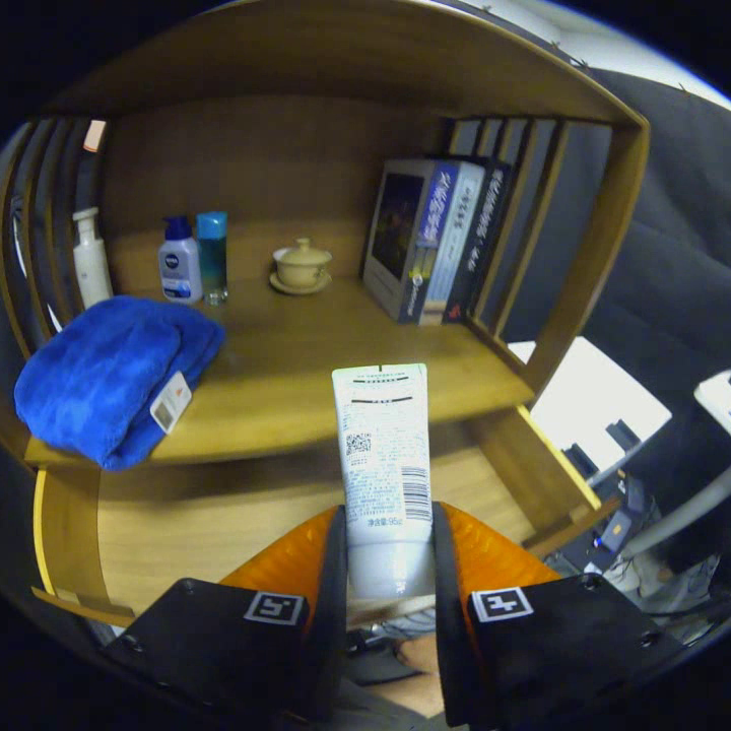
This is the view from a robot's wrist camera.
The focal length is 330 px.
Operator: Which lies at a shorter distance from the camera: the blue towel at pixel column 113, row 376 or the countertop at pixel column 301, row 366?
Robot: the blue towel
Operator: How wide should I open the fingers to get around the tube at pixel column 383, row 457?
Robot: 35 millimeters
Operator: Give the depth of the tube at pixel column 383, row 457 relative to the camera.
Robot: 129 millimeters
Operator: Which is nearer to the camera, would you say: the little lidded cup at pixel column 302, row 266 or the open drawer at pixel column 209, row 513?
Robot: the open drawer
